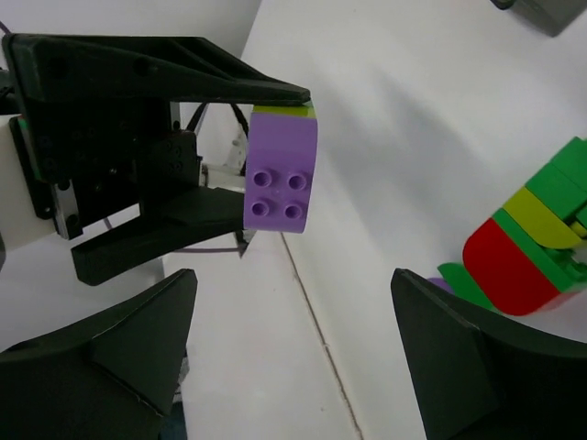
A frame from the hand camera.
1. A tray lid slides in from the camera's right side. Which is hidden first: the lime green lego at pixel (567, 274) or the purple lego at pixel (282, 139)?
The lime green lego
2. Trimming one side off the image so that the lime green lego at pixel (567, 274) is cut out, which side goes, the right or left?
Right
3. If pixels are streamed from the bottom row upward, does the lime green lego at pixel (567, 274) arrive before the purple lego at pixel (282, 139)?
Yes
